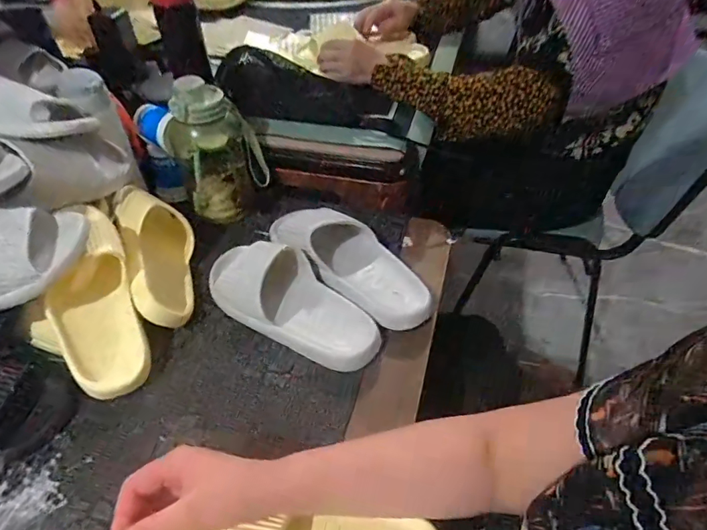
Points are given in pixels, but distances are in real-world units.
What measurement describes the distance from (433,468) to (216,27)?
117.2 cm

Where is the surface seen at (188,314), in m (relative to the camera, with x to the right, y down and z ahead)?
(-0.214, 0.065, 0.600)

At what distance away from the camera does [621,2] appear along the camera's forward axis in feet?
2.21

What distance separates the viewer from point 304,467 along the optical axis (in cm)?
40.7

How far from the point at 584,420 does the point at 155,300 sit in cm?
48.0

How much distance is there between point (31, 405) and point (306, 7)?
3.542ft

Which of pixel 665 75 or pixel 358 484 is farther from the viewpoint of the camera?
pixel 665 75

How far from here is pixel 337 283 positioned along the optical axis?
62.1cm

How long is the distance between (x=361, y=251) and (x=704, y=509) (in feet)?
1.69

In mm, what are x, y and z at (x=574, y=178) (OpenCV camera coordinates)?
(434, -170, 910)

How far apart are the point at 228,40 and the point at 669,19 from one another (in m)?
0.97

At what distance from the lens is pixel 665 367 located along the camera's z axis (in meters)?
0.28

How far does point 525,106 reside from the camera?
0.71 meters

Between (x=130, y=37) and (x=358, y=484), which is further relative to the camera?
(x=130, y=37)

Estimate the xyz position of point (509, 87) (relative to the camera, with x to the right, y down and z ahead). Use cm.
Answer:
(23.8, -27.2, 71.0)

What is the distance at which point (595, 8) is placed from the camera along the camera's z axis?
0.67 meters

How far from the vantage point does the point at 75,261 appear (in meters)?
0.53

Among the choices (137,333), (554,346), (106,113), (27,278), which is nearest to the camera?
(27,278)

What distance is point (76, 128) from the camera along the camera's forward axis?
1.909ft

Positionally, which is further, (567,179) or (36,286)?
(567,179)

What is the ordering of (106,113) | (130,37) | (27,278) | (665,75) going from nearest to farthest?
(27,278), (106,113), (665,75), (130,37)

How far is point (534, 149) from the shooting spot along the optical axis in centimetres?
81.8

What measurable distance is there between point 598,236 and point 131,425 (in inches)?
35.59
